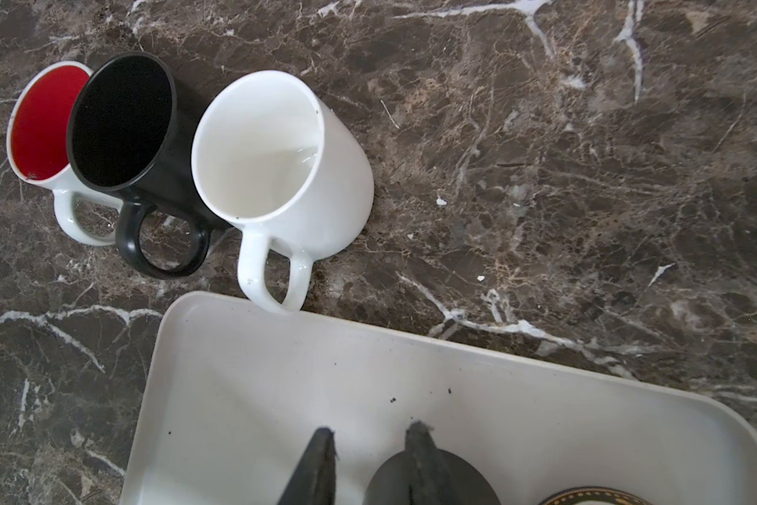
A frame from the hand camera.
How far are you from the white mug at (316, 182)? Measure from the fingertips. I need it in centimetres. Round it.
about 12 centimetres
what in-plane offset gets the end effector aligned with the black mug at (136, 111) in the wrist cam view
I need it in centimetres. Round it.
left: 16 centimetres, up: 7 centimetres
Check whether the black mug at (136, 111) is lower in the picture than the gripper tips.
no
